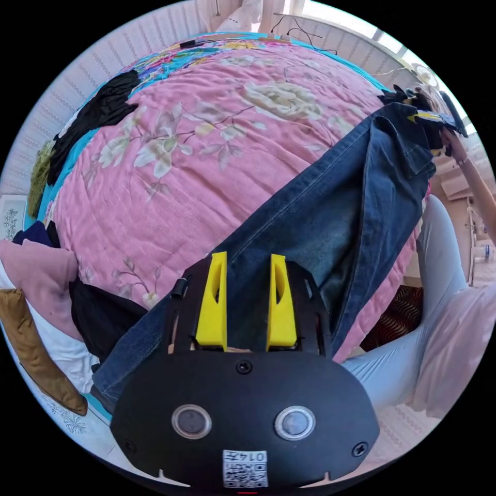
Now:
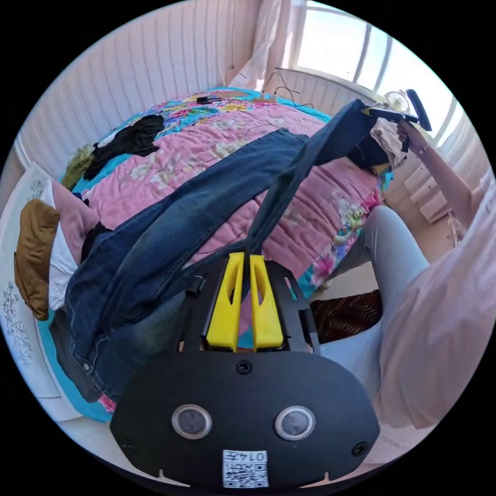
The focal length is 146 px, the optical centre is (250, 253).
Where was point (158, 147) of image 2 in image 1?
[136, 104]
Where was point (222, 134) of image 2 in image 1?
[245, 71]
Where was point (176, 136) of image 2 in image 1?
[165, 82]
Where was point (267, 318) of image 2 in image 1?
moved
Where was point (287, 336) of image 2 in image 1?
on the gripper
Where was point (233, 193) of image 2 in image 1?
[320, 185]
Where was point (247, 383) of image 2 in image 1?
on the gripper
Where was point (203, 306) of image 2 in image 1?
on the gripper
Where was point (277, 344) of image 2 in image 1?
on the gripper
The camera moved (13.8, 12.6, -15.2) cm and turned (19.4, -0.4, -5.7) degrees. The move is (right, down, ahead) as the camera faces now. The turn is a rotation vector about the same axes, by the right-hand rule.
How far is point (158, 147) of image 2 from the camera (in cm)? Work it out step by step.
In image 1: (136, 104)
Lens distortion: too large to triangulate
Depth: about 42.3 cm
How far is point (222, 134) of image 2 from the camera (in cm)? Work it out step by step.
In image 1: (245, 71)
Lens distortion: too large to triangulate
Depth: about 45.1 cm
